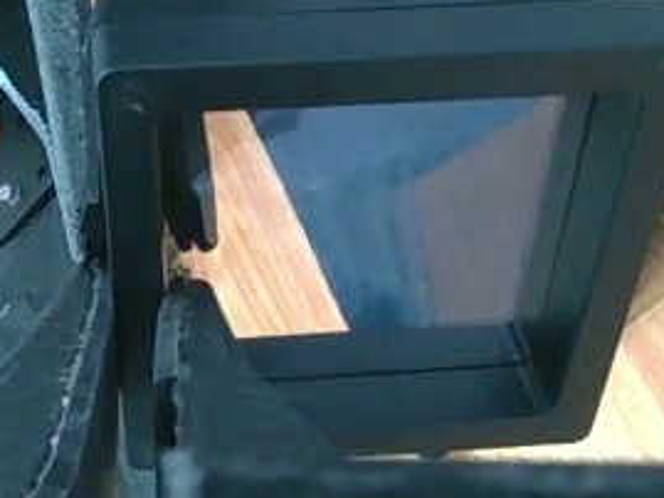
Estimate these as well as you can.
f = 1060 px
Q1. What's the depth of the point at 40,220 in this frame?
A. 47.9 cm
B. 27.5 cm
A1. A

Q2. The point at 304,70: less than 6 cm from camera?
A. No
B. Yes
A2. A

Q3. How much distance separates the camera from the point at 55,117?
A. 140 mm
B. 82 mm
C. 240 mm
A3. A

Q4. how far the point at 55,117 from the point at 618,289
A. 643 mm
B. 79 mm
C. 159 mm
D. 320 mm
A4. B

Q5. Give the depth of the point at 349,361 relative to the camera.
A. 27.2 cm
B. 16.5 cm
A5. B

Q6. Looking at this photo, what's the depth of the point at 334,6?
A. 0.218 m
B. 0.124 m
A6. B

